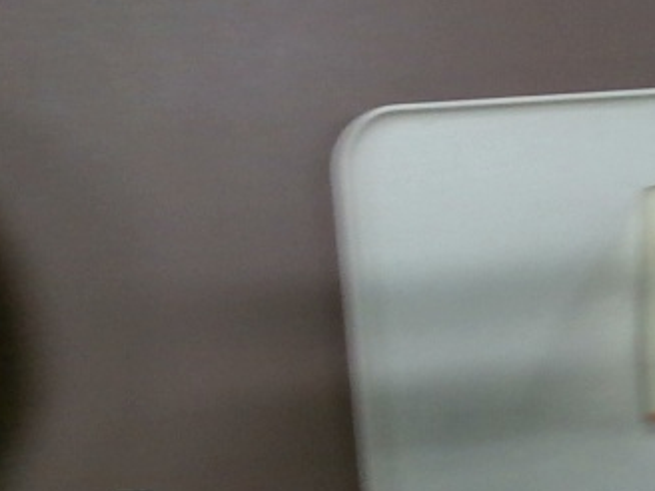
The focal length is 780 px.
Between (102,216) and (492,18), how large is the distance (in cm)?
23.6

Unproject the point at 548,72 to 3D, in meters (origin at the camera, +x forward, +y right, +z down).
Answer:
(0.421, 0.123, -0.097)

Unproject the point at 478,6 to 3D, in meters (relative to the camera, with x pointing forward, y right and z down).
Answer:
(0.419, 0.083, -0.131)

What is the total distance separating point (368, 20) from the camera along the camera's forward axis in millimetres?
421

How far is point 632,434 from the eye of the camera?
444 millimetres

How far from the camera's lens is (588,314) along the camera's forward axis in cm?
43.5

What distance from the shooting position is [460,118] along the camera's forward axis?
423mm

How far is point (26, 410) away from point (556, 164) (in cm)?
32.0

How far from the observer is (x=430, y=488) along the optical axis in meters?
0.449

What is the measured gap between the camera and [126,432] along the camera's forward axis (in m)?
0.448

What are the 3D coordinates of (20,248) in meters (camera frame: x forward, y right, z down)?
(0.436, -0.159, 0.002)

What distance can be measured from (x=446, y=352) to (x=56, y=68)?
25.7 centimetres

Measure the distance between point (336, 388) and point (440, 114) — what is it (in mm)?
165

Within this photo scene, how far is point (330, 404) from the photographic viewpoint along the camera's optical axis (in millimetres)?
446

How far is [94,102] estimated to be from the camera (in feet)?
1.405

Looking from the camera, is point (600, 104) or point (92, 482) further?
point (92, 482)

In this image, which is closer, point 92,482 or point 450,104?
point 450,104

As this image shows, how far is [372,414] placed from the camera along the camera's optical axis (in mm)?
444

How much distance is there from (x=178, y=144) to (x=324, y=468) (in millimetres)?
199

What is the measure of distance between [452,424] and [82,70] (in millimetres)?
278
